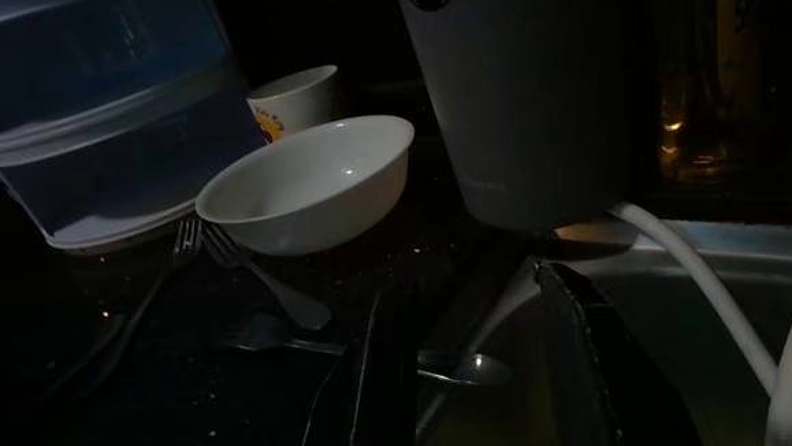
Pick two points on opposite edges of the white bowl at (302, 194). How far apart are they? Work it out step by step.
Physical size: about 12.2 cm
Edge pixels: (223, 226), (406, 153)
Size in pixels = sqrt((406 - 223)^2 + (226 - 153)^2) = 197 px
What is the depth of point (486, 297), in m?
0.313
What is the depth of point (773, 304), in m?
0.281
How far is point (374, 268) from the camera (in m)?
0.331
